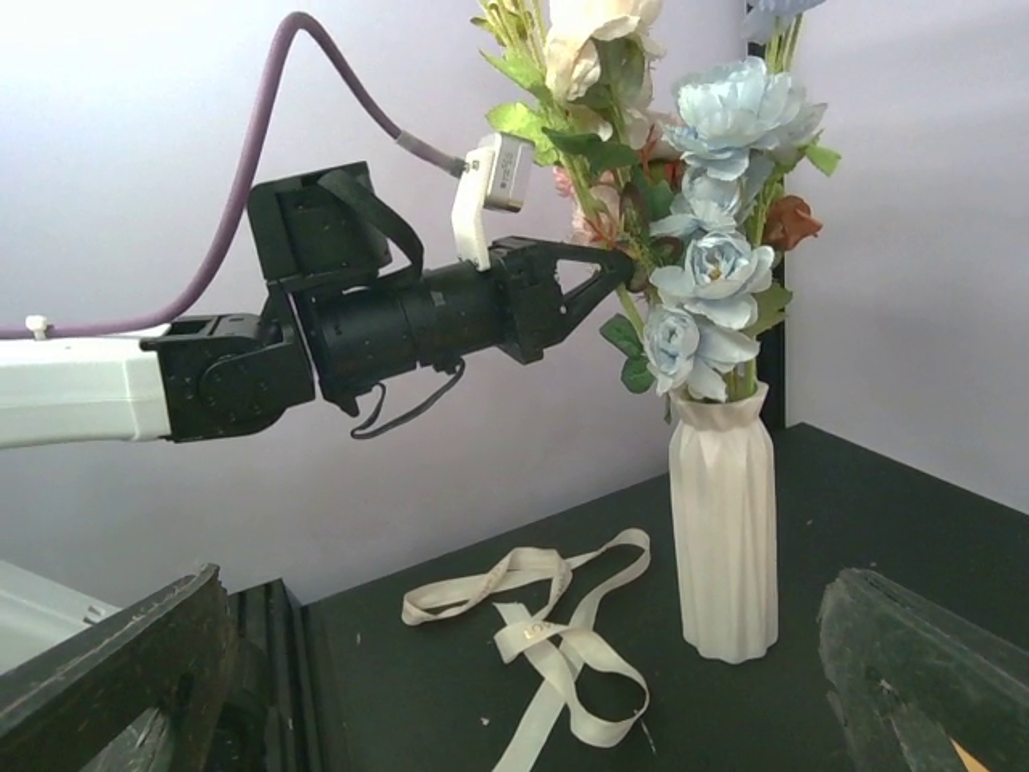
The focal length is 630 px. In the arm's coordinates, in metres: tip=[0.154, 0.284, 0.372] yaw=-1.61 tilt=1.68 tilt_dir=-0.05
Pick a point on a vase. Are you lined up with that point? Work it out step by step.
Vase: pixel (719, 454)
Going straight down, the gripper lands: below the picture
Gap right in the picture ≈ 0.122 m
Gap up in the picture ≈ 0.339 m
Picture right, in the arm's axes = (cos(yaw), sin(yaw)) = (cos(-1.61), sin(-1.61)) = (-0.039, -0.999)
Picture up, in the arm's axes = (-sin(yaw), cos(yaw)) = (0.999, -0.039)
Move = gap right * picture right + gap up * picture up = 0.122 * (-0.039, -0.999) + 0.339 * (0.999, -0.039) = (0.334, -0.135) m
Target = tip + move = (0.154, 0.284) + (0.334, -0.135) = (0.488, 0.149) m
Length of the move = sqrt(0.334^2 + (-0.135)^2) = 0.360 m
Lined up (within 0.02 m)? 0.360 >= 0.02, so no
